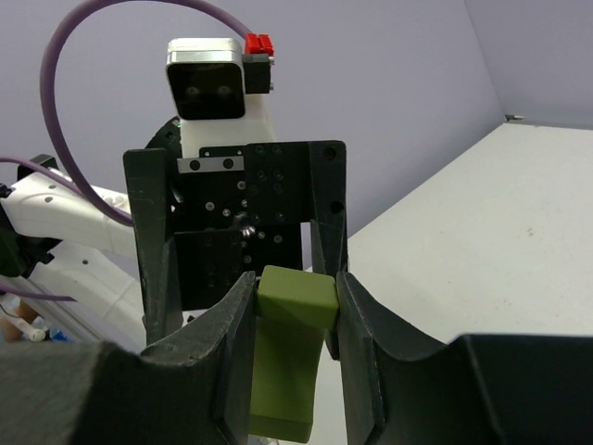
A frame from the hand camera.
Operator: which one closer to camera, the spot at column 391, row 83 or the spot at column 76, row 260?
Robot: The spot at column 76, row 260, it seems.
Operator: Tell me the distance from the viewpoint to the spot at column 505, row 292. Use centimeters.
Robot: The spot at column 505, row 292 sits about 47.6 centimeters away.
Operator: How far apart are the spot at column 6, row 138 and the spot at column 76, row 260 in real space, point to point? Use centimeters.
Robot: Roughly 31.0 centimeters in a straight line.
